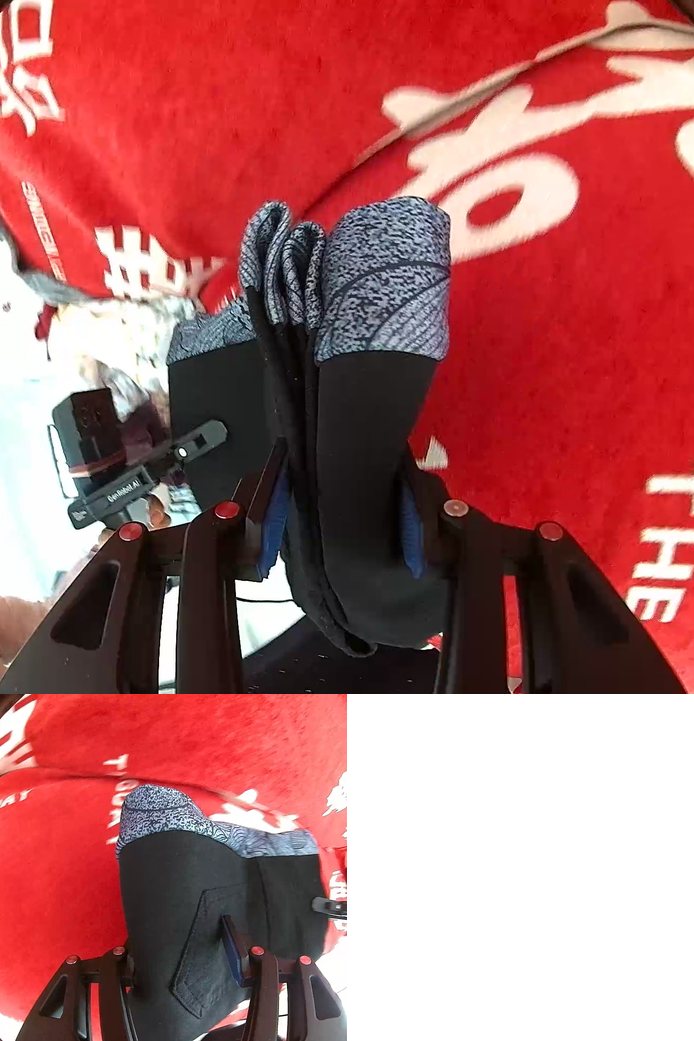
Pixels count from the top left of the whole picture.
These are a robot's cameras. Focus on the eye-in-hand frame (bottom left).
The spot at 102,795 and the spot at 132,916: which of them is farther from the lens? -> the spot at 102,795
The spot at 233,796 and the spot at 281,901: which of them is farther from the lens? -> the spot at 233,796
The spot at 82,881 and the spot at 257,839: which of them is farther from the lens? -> the spot at 82,881
